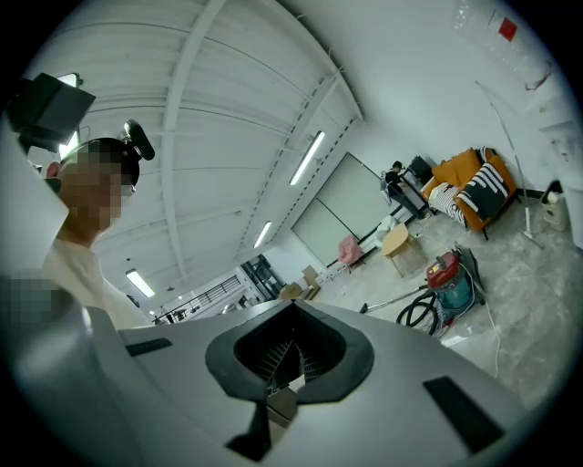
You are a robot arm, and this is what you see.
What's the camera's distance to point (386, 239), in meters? 2.197m
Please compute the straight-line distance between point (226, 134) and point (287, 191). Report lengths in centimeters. 239.2cm
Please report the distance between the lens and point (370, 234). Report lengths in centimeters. 387.5cm
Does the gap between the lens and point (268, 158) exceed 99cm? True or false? True
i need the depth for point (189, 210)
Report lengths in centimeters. 188.4cm
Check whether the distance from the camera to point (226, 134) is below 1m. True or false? False
